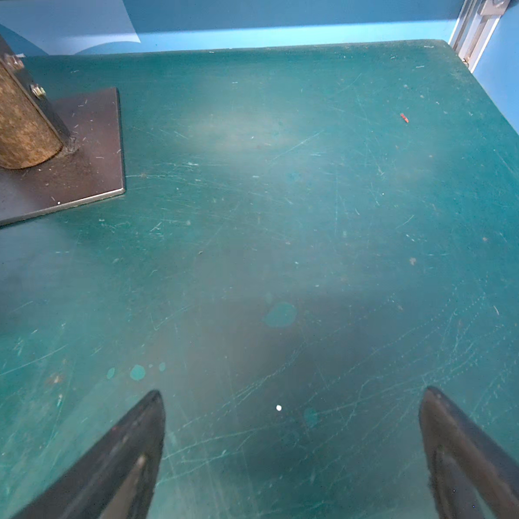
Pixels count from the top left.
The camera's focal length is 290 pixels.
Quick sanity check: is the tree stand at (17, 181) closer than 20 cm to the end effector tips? no
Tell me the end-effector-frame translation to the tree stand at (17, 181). left by 22.7 cm, up by 2.8 cm, forward by 17.7 cm
